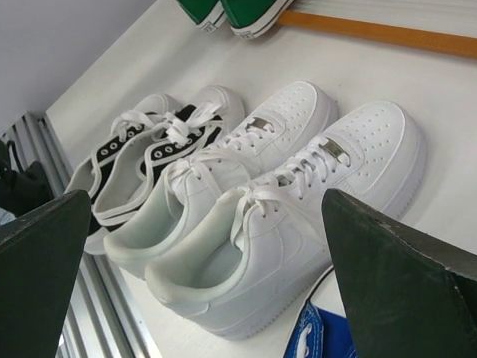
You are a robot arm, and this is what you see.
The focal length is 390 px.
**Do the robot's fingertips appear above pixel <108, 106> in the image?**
no

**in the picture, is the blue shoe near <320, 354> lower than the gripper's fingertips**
yes

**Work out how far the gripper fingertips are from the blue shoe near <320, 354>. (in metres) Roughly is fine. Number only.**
0.21

